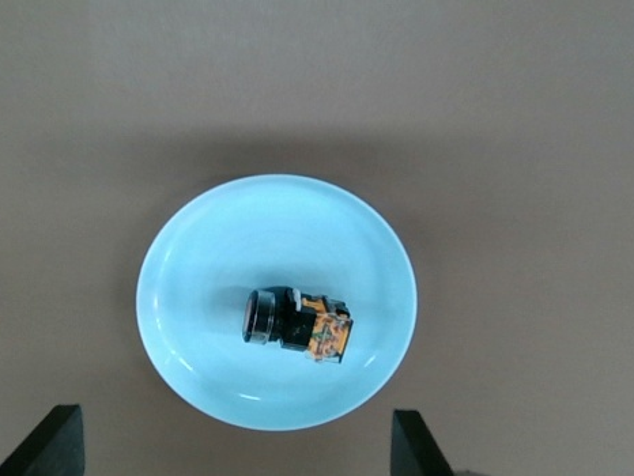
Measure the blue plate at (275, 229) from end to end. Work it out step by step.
True size ~ 18.3 cm
Endpoints: (136, 302), (416, 302)
Size in pixels = 416 - 136 = 280 px
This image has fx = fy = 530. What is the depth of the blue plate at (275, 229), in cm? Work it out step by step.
Depth = focal length * true size / size in pixels = 530 * 18.3 / 280 = 34.6 cm
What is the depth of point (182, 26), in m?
0.312
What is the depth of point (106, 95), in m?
0.323
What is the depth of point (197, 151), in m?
0.334
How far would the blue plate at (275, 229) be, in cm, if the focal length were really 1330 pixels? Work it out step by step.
Depth = focal length * true size / size in pixels = 1330 * 18.3 / 280 = 86.9 cm
